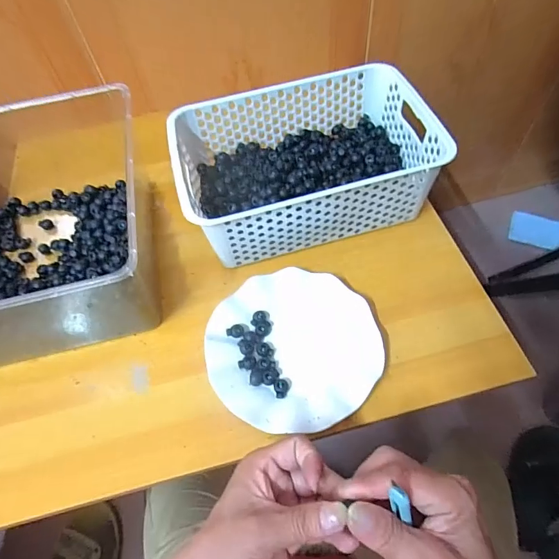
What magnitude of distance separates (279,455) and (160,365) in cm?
20.5

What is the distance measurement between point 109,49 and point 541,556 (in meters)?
1.156

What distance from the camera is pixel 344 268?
0.518 m

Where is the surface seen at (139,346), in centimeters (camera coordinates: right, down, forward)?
(-16.5, 7.9, 47.3)

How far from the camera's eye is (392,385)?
42.5 centimetres

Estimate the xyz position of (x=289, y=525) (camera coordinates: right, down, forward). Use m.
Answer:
(0.007, 0.164, 0.268)

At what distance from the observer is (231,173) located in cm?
54.3

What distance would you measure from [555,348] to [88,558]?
1.053 metres

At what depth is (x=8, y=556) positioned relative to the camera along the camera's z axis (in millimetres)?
648

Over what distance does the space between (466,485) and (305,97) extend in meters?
0.484

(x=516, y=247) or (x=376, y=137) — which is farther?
(x=516, y=247)

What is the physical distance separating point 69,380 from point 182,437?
0.144 metres

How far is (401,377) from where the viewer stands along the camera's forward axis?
1.406 ft

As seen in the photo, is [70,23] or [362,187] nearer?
[362,187]

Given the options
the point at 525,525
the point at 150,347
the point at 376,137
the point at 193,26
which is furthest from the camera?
the point at 525,525

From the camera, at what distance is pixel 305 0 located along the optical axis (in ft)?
2.034

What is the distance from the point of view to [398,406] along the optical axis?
16.24 inches

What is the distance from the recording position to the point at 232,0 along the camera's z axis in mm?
616

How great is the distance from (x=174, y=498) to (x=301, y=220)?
0.444 m

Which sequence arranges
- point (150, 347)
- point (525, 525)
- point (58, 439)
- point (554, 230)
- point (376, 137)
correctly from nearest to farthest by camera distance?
1. point (58, 439)
2. point (150, 347)
3. point (376, 137)
4. point (525, 525)
5. point (554, 230)

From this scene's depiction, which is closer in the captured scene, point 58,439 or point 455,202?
point 58,439

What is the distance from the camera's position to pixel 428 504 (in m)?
0.263

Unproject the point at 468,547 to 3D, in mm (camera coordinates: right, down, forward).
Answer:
(118, 166, 251)
